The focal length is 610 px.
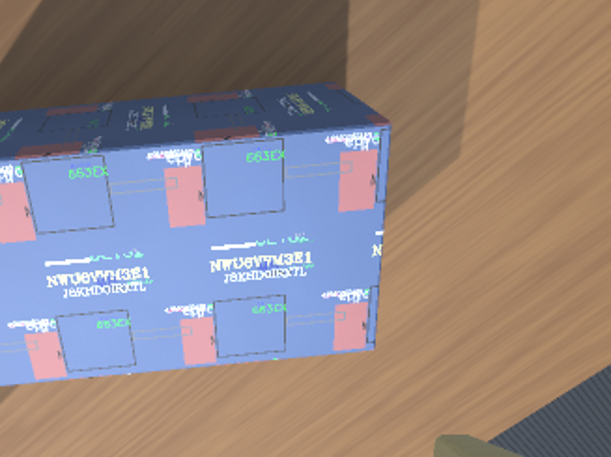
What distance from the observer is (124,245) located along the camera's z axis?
0.186 m

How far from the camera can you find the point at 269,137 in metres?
0.183

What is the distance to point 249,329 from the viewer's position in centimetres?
20.8

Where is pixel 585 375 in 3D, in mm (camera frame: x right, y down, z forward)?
(143, 79, 342)

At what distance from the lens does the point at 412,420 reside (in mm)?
332

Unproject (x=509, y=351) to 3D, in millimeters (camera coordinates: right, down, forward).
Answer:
(100, 64, 325)

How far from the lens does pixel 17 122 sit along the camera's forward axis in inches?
8.20

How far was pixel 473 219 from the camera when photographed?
0.951 ft

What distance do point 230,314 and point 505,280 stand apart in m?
0.157

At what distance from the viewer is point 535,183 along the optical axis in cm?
28.9

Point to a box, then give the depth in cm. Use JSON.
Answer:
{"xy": [156, 232], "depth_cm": 18.6}

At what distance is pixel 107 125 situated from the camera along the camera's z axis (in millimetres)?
199
